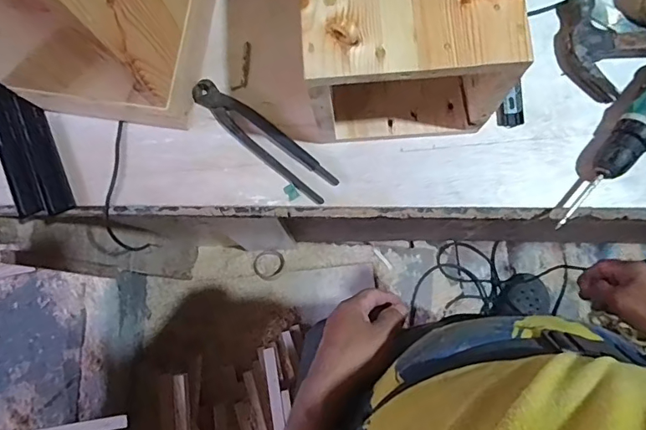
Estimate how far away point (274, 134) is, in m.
0.587
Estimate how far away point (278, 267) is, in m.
1.315
